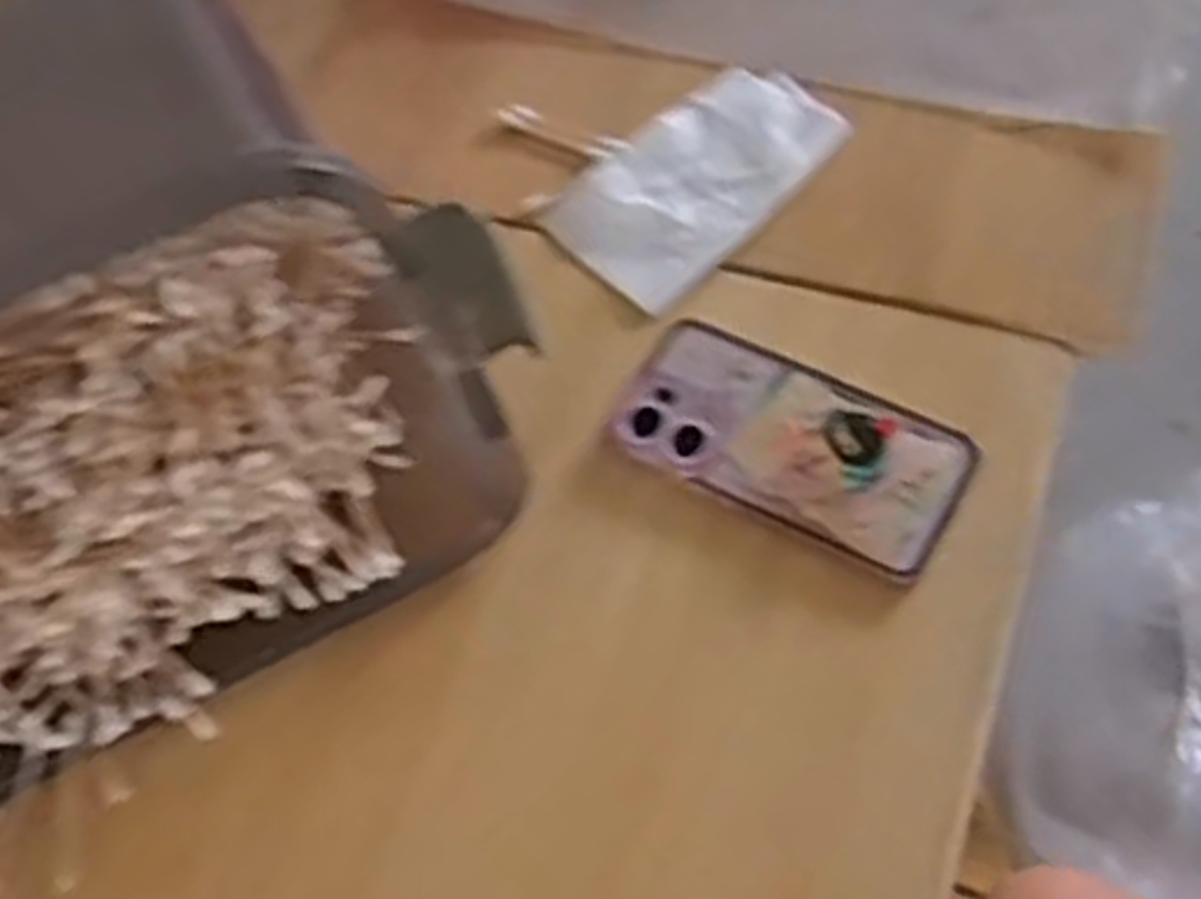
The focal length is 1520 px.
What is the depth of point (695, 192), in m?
0.79
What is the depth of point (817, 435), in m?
0.69
